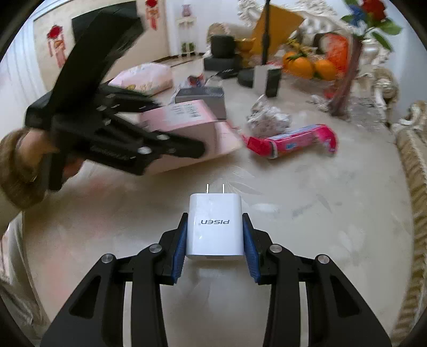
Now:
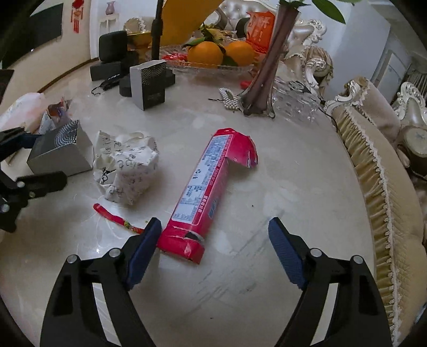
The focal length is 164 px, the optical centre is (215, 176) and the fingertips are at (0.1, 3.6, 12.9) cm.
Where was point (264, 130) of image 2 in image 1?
[343, 129]
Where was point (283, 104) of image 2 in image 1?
[355, 113]
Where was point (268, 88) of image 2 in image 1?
[346, 99]
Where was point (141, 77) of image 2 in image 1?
[267, 75]
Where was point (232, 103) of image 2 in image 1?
[323, 106]
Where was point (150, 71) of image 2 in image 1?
[273, 72]
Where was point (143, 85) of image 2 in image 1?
[267, 81]
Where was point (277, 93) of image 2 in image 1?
[352, 105]
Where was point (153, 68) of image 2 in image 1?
[275, 71]
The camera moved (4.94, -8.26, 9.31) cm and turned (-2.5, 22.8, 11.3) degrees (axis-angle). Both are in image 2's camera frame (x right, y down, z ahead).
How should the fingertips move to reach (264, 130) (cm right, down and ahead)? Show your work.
Same point in image 1: (343, 129)
Lens distortion: too large to triangulate
Depth by eye ≈ 23.5 cm
Right of the camera ≈ 7.5 cm
Down from the camera ≈ -7.0 cm
Offset = (right, down, depth) − fingertips = (7.5, -7.0, 23.5) − (0.1, 3.6, 12.9) = (7.4, -10.6, 10.6) cm
Is that point where the fingertips would close? no
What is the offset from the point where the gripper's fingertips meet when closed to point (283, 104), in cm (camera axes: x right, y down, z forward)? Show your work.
Same point in image 1: (355, 113)
Lens distortion: too large to triangulate
Depth by eye ≈ 27.9 cm
Right of the camera ≈ 13.2 cm
Down from the camera ≈ -14.1 cm
Offset = (right, down, depth) − fingertips = (13.2, -14.1, 27.9) − (0.1, 3.6, 12.9) = (13.1, -17.7, 15.0) cm
Is that point where the fingertips would close? no
